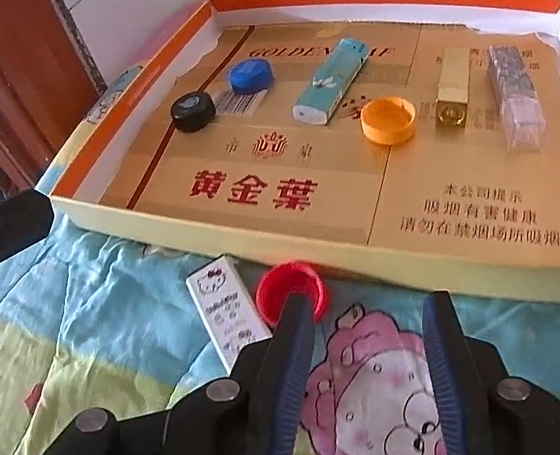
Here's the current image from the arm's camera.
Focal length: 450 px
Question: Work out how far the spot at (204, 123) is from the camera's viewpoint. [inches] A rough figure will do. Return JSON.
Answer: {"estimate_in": 11}

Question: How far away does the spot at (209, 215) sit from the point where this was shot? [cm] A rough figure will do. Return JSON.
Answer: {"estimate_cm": 25}

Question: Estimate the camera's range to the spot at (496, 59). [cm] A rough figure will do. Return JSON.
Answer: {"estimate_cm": 23}

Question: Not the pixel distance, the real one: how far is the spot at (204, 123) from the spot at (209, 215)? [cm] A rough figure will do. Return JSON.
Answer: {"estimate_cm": 7}

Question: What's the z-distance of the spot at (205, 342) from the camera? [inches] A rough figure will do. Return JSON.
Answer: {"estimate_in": 8}

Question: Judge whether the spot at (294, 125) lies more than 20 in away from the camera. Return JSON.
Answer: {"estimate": false}

